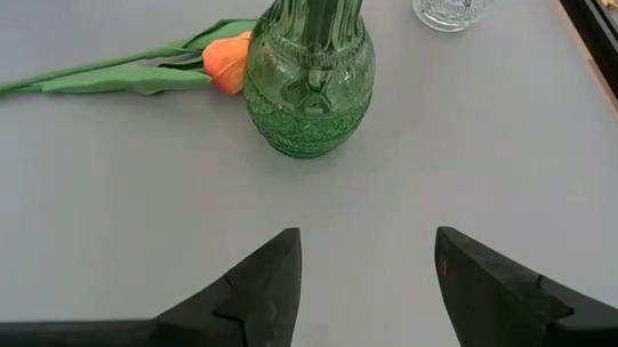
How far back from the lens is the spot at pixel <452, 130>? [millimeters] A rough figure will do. Around 266 mm.
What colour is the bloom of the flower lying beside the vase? Orange
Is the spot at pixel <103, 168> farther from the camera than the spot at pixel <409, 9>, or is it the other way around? Farther: the spot at pixel <409, 9>
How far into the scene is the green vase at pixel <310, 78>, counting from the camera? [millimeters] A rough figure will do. Its depth is about 179 mm.
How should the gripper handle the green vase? Grip it gently and evenly and keep it upright, since it looks like glass and could break.
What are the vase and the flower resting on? A plain grey tabletop
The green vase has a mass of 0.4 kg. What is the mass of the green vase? The green vase has a mass of 0.4 kg.
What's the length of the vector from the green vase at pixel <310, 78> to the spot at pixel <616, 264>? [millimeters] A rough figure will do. 235 mm
